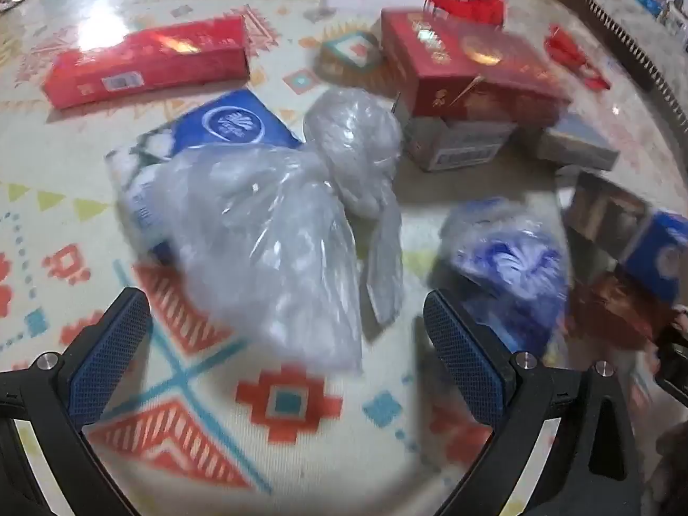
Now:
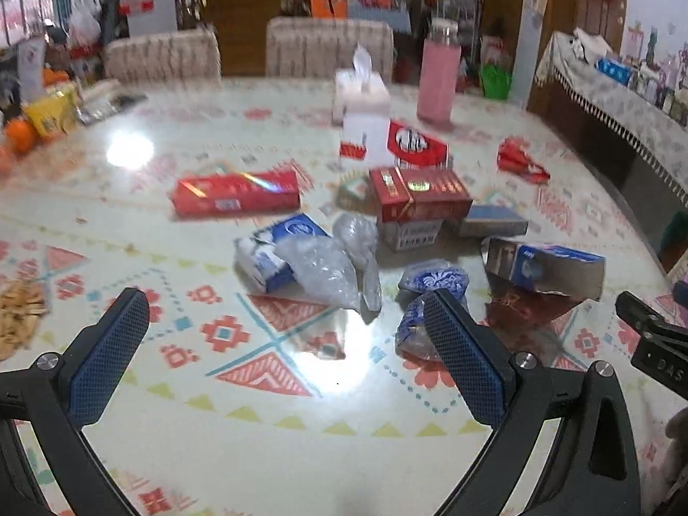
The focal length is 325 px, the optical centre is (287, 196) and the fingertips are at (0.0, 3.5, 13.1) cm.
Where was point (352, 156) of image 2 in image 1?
out of view
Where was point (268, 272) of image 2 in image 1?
[151, 230]
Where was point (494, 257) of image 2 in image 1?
[585, 205]
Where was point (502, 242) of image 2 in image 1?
[609, 186]
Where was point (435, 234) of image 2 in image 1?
[497, 147]
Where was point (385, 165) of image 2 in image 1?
[413, 8]
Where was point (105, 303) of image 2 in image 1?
out of view
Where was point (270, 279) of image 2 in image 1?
[159, 244]
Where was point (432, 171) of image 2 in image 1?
[494, 34]
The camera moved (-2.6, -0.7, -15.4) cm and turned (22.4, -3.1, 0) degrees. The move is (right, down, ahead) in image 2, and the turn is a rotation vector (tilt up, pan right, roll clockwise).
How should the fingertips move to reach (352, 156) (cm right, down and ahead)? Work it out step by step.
Match in image 1: out of view, so can't triangulate
Depth ≈ 34.0 cm
Right of the camera = (x - centre x) · depth / focal length = (352 - 287) · 34.0 / 325 = 6.8 cm
Down from the camera = (y - centre y) · depth / focal length = (156 - 196) · 34.0 / 325 = -4.2 cm
From the fingertips = (right, down, depth) - fingertips = (6.8, -4.2, 34.0) - (0.0, 3.5, 13.1) = (6.8, -7.7, 20.9) cm
Between the fingers? no
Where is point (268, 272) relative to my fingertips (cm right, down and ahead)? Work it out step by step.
Match in image 1: (151, 230)
Lens distortion: small
Corrected for the turn = (151, 230) rotated by (-22.4, 3.1, 0) degrees = (156, 369)
Disparity in x = 156 - 268 = -112 px
Pixels from centre = 156 - 287 = -131 px
Depth = (focal length · move right - pixels from centre · move ahead) / disparity = (325 · (-2.6) - (-131) · (-15.4)) / (-112) = (-845 - 2017.4) / (-112) = -2862.4 / (-112) = 25.6 cm
Right of the camera ≈ -1.6 cm
Down from the camera ≈ 6.1 cm
From the fingertips = (right, down, depth) - fingertips = (-1.6, 6.1, 25.6) - (0.0, 3.5, 13.1) = (-1.6, 2.6, 12.5) cm
Between the fingers? no
